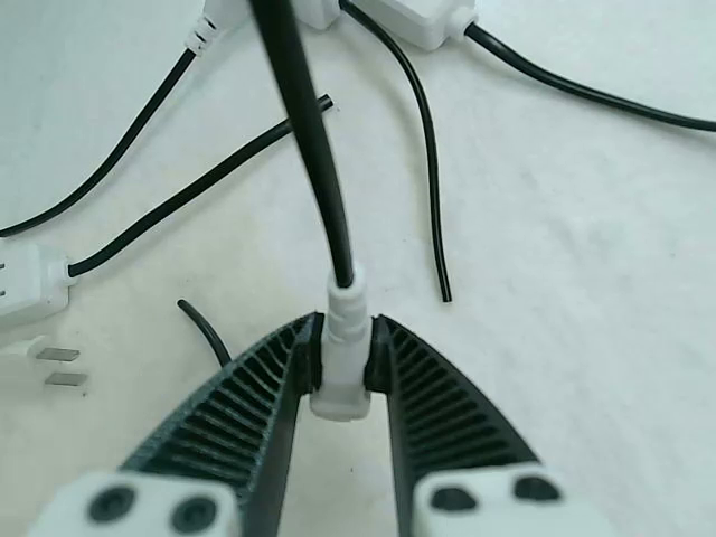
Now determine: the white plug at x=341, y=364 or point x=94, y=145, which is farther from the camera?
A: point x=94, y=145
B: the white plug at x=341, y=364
A
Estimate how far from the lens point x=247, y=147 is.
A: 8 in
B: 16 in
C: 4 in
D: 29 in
A
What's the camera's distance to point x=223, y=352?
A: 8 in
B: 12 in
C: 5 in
A
